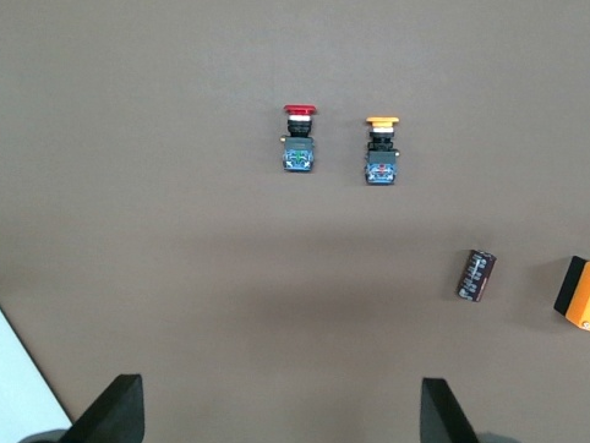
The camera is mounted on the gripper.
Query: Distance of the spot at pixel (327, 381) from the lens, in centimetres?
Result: Around 64.3 centimetres.
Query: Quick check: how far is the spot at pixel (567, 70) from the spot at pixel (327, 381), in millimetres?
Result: Around 501 millimetres.
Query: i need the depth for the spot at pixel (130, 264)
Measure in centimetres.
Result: Around 63.0 centimetres.
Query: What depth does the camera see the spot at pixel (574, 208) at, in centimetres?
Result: Around 58.4 centimetres.
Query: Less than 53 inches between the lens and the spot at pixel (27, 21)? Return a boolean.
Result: True
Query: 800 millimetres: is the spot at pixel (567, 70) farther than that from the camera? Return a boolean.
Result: False
